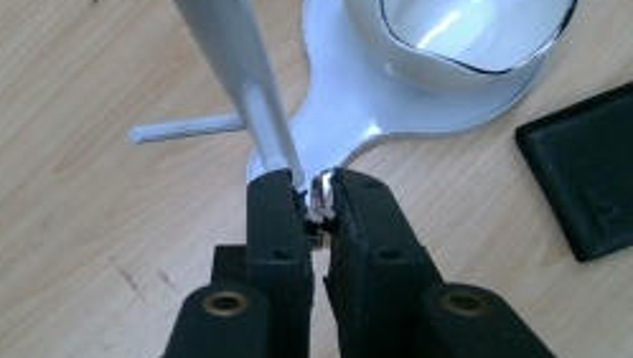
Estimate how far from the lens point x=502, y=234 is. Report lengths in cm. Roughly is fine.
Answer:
37
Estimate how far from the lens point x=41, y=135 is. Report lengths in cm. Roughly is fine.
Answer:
39
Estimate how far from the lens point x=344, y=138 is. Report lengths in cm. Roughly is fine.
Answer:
37
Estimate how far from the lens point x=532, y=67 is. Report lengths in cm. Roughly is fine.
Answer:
38
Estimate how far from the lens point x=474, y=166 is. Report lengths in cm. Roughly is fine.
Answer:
38
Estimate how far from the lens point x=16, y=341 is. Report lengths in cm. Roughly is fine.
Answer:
36
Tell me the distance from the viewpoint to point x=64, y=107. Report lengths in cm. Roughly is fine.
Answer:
39
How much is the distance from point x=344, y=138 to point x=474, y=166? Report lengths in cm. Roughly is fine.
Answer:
9
